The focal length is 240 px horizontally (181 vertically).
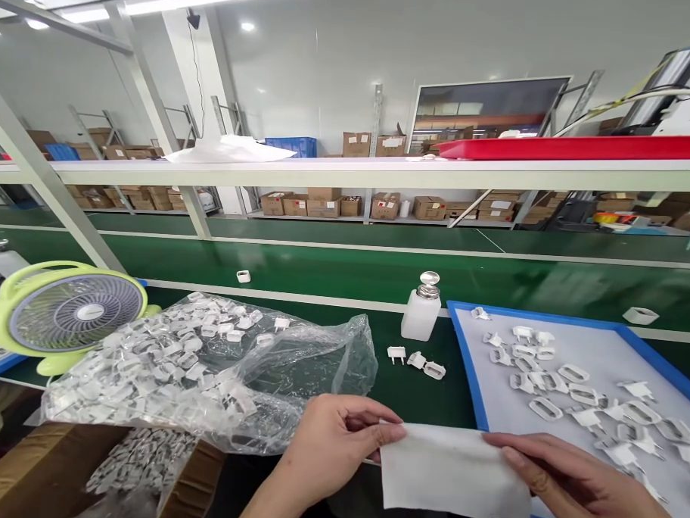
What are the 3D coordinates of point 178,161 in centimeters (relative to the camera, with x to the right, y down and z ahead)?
(-37.4, -29.1, 49.9)

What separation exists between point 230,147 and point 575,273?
2025 millimetres

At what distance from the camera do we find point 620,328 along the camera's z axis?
576mm

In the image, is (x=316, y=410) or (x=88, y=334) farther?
(x=88, y=334)

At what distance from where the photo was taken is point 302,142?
2.865m

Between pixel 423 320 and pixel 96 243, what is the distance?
2.983 feet

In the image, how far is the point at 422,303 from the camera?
0.472m

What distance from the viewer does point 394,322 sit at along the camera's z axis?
1.827 ft

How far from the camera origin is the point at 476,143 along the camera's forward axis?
0.431 m

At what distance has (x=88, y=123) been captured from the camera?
294.9 cm

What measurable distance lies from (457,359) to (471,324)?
12.6cm

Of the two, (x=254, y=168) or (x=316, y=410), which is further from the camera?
(x=254, y=168)

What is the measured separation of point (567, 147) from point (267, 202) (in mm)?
3444

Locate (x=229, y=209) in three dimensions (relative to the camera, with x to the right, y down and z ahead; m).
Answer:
(-1.877, -1.064, 3.700)

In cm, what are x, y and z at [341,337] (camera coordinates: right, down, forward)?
(-0.8, 19.7, 45.4)

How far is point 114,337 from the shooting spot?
429mm

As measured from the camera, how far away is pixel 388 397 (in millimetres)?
435

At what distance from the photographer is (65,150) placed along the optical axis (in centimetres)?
321.6

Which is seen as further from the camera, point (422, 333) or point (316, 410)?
point (422, 333)

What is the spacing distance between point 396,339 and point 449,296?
146.9 cm

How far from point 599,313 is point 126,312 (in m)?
1.649
